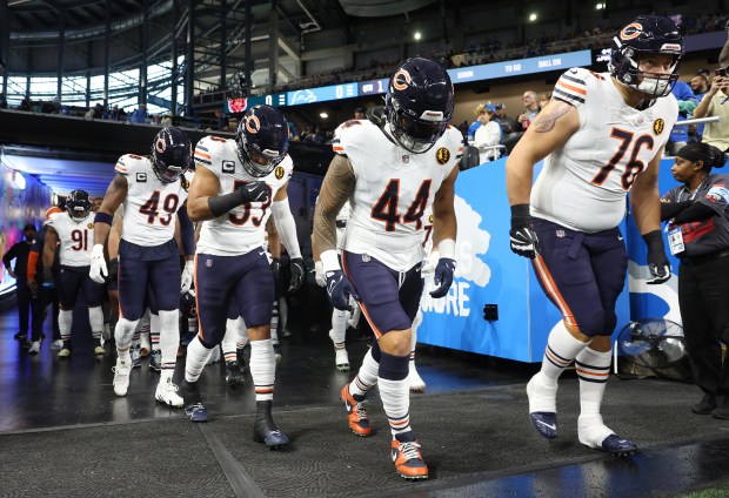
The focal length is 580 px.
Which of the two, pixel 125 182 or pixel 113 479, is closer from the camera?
pixel 113 479

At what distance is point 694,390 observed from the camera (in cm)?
460

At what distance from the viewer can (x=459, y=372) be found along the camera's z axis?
5.89 m

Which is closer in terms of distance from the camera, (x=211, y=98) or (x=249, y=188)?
(x=249, y=188)

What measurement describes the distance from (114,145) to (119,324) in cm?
1088

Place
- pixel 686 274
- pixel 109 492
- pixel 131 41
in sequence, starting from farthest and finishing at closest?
pixel 131 41
pixel 686 274
pixel 109 492

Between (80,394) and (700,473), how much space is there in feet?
15.2

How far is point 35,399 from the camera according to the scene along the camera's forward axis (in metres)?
4.72

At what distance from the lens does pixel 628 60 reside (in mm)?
2701

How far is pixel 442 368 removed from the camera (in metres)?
6.22

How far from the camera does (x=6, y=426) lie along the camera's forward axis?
3805 millimetres

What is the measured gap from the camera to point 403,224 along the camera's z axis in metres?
2.92

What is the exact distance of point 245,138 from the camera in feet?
11.4

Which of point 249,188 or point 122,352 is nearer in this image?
point 249,188

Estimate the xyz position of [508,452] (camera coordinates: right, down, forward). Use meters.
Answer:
(0.73, 1.04, 2.94)

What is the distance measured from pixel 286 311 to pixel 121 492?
7.33m

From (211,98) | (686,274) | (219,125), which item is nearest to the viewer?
(686,274)

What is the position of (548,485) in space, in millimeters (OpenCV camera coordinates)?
(762, 982, 2389)

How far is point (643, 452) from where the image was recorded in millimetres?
2861

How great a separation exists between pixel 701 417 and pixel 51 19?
44.7m

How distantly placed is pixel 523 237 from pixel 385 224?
69cm

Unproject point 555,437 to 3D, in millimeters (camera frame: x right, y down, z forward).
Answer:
(1010, 997, 3047)

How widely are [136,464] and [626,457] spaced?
94.9 inches
